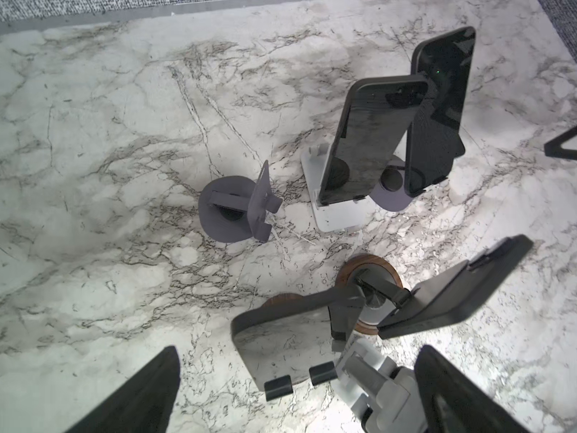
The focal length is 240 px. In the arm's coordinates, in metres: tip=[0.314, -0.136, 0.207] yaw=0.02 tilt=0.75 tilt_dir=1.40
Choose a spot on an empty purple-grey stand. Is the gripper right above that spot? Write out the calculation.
Empty purple-grey stand: at (236, 210)
Spot straight below the gripper: (280, 341)
Error right in the image ≈ -0.038 m
Error up in the image ≈ 0.123 m
Image right, in the arm's axes = (cos(yaw), sin(yaw)) = (cos(0.02), sin(0.02)) = (1.000, 0.020)
Image up, in the arm's axes = (-sin(yaw), cos(yaw)) = (-0.020, 1.000)
Move = error right · image right + error up · image up = -0.038 · (1.000, 0.020) + 0.123 · (-0.020, 1.000) = (-0.040, 0.122) m
Target = tip + move = (0.314, -0.136) + (-0.040, 0.122) = (0.274, -0.014) m
Length of the move = √((-0.040)² + 0.122²) = 0.128 m
Lined up (within 0.02 m)? 0.128 ≥ 0.02, so no
